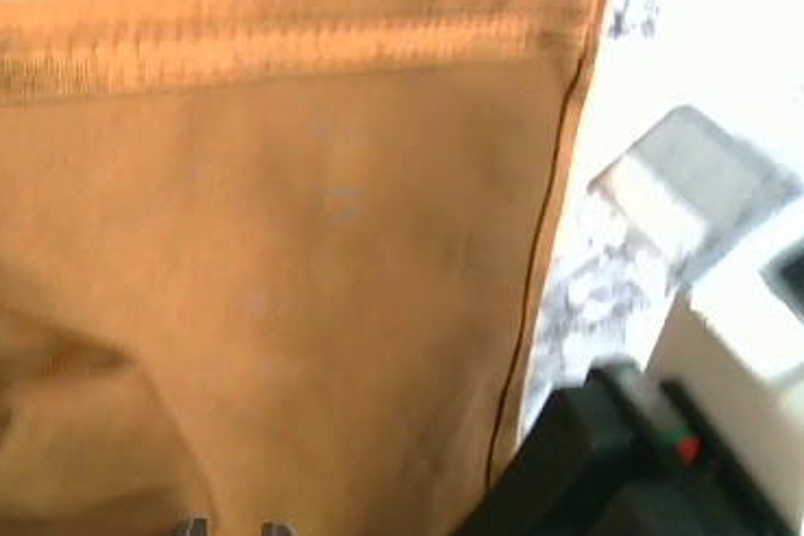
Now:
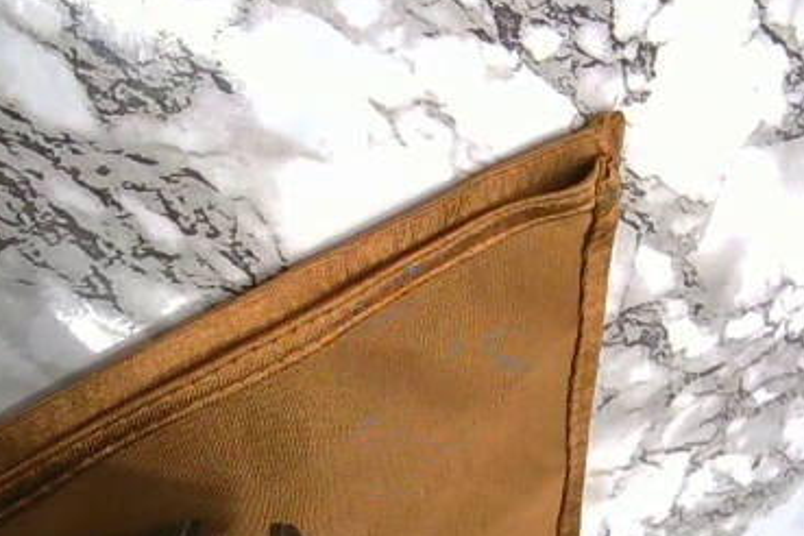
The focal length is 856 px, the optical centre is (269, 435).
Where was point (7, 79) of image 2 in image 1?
out of view
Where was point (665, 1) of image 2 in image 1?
out of view
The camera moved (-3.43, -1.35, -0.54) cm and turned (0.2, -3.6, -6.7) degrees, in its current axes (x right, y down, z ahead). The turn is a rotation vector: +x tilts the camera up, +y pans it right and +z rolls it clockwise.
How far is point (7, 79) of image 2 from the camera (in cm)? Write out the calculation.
Match in image 1: out of view, so can't triangulate
Depth by eye ≈ 9.7 cm
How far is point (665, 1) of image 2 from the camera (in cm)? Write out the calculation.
Match in image 1: out of view, so can't triangulate
Depth by eye ≈ 15.7 cm
